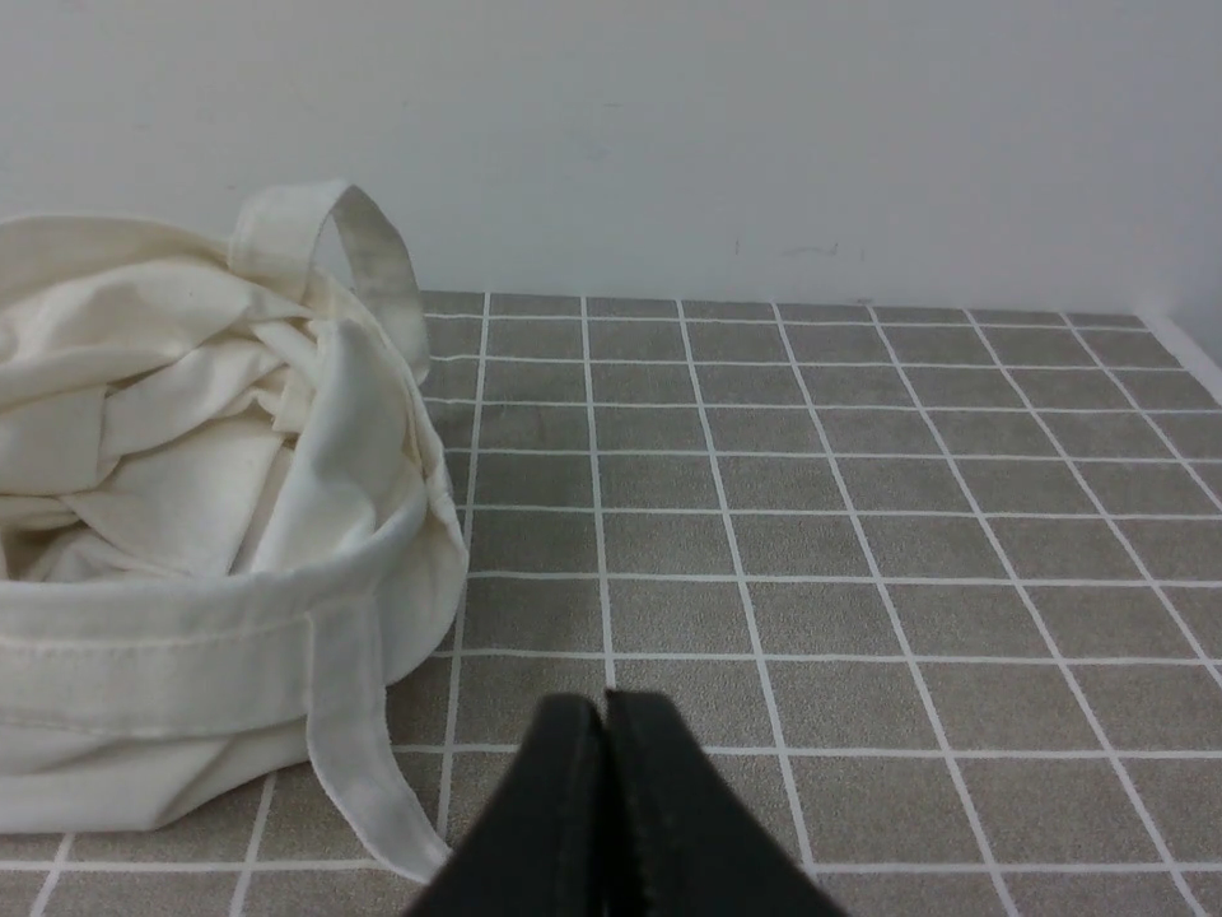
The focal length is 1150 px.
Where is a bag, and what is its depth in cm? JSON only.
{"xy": [71, 510], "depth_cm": 35.6}
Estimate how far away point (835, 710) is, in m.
0.361
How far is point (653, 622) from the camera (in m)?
0.390
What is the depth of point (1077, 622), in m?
0.411
